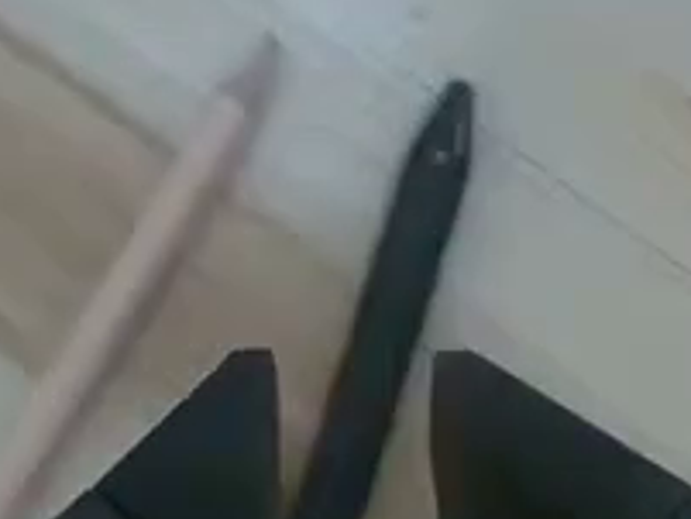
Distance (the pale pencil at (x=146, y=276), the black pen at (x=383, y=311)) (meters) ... 0.036
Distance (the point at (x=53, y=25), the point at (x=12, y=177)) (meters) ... 0.024
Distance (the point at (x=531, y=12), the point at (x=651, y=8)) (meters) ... 0.018
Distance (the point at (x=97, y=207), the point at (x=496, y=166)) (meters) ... 0.061
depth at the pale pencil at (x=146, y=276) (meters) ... 0.168
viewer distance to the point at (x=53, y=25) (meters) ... 0.169
